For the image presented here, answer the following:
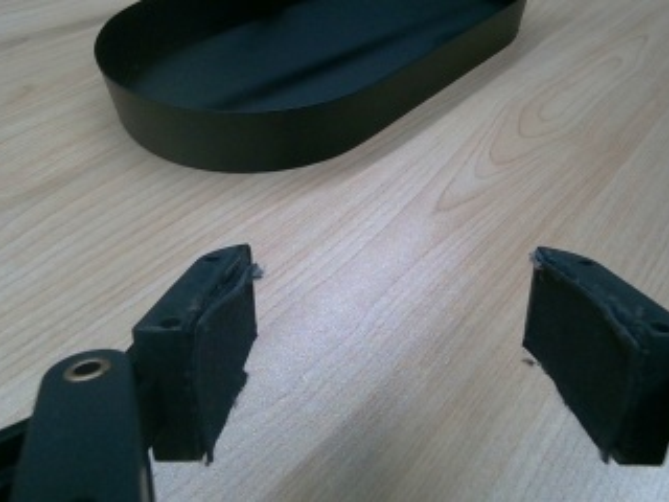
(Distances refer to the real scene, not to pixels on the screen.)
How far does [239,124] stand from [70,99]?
0.411 ft

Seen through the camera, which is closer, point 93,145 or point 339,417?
point 339,417

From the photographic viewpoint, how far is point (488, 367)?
148mm

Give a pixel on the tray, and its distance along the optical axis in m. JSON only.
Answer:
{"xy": [251, 137], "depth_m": 0.195}

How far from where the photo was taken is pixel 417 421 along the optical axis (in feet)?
0.447

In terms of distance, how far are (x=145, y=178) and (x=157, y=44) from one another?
11.5 centimetres

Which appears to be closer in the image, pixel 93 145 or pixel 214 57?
pixel 93 145

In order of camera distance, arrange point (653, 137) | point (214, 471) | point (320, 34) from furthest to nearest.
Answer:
point (320, 34)
point (653, 137)
point (214, 471)

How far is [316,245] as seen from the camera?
182mm

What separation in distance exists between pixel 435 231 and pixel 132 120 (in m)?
0.146

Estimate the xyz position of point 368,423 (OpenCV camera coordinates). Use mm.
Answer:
(10, 52, 136)

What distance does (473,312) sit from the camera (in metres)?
0.162

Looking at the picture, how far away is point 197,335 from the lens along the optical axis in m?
0.071

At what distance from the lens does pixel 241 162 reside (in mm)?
205

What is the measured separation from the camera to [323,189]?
0.669 ft

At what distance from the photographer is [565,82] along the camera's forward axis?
26.7cm

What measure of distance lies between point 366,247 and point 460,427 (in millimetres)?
76

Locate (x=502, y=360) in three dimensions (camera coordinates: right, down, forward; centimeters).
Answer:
(5.6, 3.7, 14.9)
